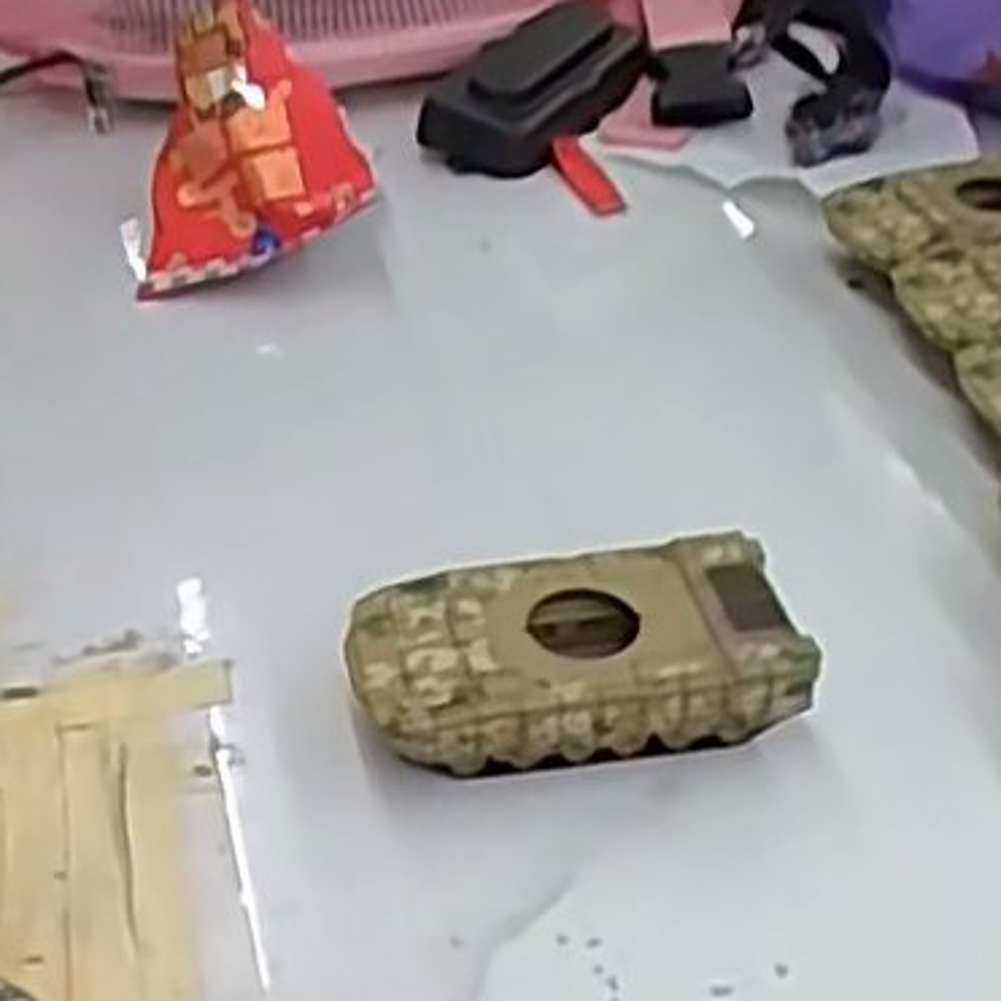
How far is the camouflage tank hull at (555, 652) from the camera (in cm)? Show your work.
Edge pixels: (355, 701), (811, 638)
Physical span: about 10.4 cm
Apparent span = sqrt((811 - 355)^2 + (701 - 638)^2) = 460 px
Focal length: about 1690 px
Distance = focal length * physical span / apparent span = 1690 * 10.4 / 460 = 38.2 cm
